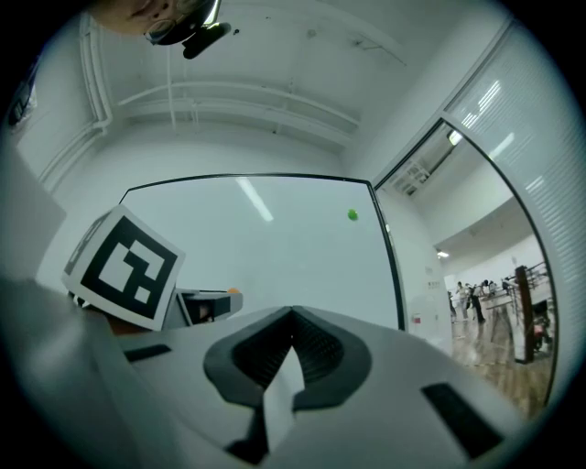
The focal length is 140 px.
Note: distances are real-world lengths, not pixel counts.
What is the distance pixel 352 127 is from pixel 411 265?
210.3 cm

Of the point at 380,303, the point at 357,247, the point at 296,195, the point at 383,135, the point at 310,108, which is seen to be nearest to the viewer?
the point at 380,303

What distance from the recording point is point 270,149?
5.145ft

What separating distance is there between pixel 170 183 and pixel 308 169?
1491 mm

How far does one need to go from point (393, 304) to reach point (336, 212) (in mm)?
281

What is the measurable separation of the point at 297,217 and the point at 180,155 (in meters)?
1.653

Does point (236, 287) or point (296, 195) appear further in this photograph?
point (296, 195)

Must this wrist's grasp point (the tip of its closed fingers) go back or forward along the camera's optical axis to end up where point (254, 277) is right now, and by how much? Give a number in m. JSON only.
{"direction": "forward", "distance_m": 0.189}

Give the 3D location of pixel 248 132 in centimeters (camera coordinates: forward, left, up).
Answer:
(160.2, 61.5, 144.9)

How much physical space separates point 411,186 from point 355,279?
10.368 ft

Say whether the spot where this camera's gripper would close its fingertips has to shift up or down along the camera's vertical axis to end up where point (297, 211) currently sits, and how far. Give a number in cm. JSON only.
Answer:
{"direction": "up", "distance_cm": 12.4}

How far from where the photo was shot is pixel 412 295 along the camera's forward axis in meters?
1.342

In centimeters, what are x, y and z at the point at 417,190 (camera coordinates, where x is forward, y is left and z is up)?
(228.5, -265.4, 97.8)

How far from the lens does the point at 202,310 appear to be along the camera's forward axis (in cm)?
10.3

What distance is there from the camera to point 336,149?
1.936 meters

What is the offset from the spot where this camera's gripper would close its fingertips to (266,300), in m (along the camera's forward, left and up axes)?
(0.166, 0.048, -0.082)

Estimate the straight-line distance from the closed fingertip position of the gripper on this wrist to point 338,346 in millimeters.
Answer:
60

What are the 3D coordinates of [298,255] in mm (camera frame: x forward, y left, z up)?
(321, -12, -43)

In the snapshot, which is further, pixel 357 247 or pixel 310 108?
pixel 310 108

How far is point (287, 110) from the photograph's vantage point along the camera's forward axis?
1461 millimetres

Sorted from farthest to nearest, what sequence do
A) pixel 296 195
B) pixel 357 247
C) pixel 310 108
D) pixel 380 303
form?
pixel 310 108 > pixel 296 195 > pixel 357 247 > pixel 380 303

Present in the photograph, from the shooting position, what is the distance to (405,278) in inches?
55.82

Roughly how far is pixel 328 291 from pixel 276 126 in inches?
88.20

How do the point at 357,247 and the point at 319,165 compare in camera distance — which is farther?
the point at 319,165

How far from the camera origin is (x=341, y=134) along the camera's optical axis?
157.7 cm

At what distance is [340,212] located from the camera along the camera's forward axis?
0.379m

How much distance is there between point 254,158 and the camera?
141.1 cm
